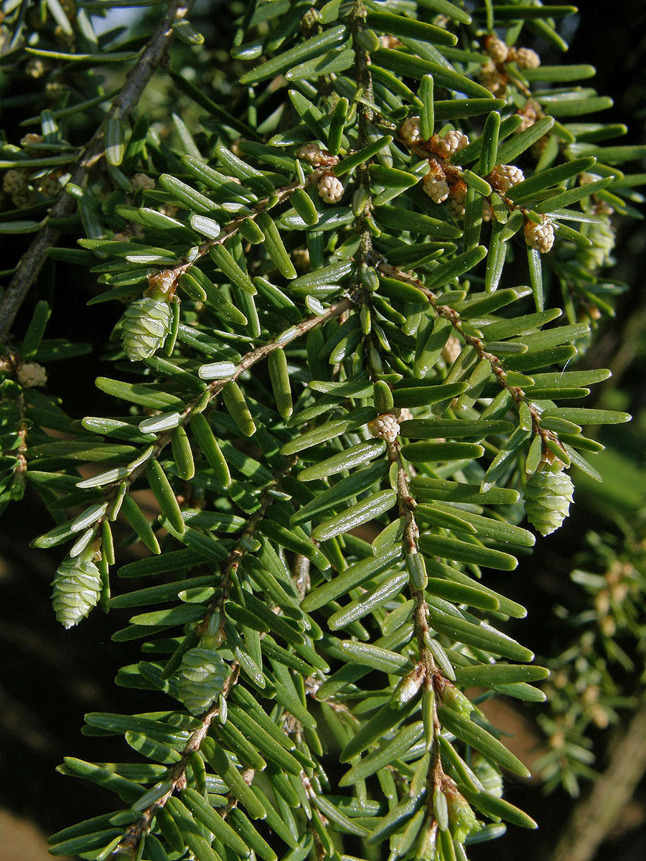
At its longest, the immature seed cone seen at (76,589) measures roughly 0.012 metres.
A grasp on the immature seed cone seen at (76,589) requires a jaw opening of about 0.008 metres.
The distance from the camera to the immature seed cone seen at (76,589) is 0.138 metres.
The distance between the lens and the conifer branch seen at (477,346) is 0.148 metres.
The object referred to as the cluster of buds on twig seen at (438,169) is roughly 0.019 metres long.
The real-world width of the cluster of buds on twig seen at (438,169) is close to 0.010 metres.
